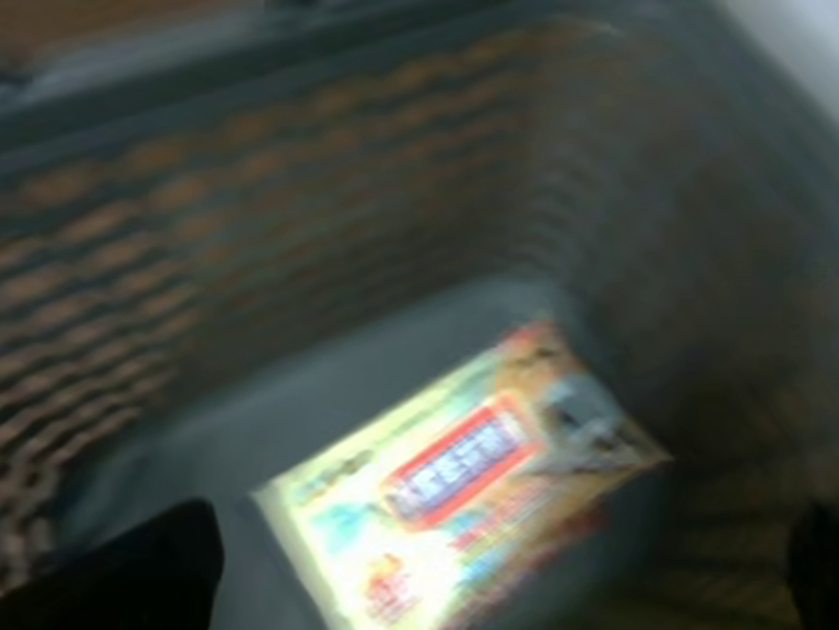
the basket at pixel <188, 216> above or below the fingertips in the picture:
above
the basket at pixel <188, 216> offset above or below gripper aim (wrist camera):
up by 0.3 inches
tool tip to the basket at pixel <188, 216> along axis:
6.5 inches
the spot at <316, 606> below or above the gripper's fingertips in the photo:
below
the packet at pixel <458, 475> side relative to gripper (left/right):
left
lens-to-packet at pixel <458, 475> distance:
14.1 inches
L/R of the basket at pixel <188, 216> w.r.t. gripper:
left
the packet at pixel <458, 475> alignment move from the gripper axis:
left by 1.0 inches / down by 6.6 inches
